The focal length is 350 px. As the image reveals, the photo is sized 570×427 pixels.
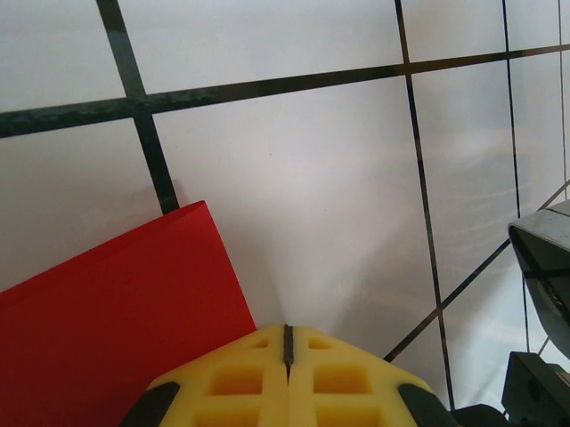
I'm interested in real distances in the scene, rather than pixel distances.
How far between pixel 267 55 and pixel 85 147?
5.0 centimetres

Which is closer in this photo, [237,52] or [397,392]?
[397,392]

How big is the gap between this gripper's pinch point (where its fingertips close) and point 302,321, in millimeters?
10

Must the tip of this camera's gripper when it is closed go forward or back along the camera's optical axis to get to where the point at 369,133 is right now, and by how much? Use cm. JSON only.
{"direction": "forward", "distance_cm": 2.3}

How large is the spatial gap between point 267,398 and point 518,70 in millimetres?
226

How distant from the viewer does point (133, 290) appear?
6.8cm

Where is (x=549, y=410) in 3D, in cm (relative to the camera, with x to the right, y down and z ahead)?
(8.3, 6.1, 10.9)

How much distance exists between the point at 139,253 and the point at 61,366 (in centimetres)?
2.3

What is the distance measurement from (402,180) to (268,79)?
0.216 ft

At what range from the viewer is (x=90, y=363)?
6.4 cm

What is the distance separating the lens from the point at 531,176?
0.722 feet

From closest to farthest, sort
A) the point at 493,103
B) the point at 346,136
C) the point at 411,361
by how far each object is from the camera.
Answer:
the point at 346,136, the point at 411,361, the point at 493,103

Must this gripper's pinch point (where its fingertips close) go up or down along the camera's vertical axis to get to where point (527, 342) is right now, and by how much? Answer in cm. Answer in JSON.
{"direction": "down", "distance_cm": 5.0}

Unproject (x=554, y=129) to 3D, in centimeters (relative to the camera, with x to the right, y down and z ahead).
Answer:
(19.2, -6.1, 24.6)

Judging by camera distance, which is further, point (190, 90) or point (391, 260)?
point (391, 260)

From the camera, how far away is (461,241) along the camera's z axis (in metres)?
0.16

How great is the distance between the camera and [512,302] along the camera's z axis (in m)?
0.21

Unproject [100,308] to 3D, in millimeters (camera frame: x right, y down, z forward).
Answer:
(-34, 17, 64)

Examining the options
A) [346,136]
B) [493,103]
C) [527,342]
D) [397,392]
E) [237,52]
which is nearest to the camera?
[397,392]

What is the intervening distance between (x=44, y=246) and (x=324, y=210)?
70 millimetres

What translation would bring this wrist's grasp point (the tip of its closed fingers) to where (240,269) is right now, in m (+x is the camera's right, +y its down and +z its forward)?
(-0.012, -0.021, -0.006)

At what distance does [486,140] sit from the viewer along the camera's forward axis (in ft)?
0.58

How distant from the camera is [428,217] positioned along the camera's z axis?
0.14m

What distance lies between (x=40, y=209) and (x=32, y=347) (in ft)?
0.08

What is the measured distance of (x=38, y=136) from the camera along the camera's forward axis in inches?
2.39

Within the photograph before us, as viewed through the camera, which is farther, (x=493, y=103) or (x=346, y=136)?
(x=493, y=103)

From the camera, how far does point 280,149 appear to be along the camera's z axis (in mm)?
94
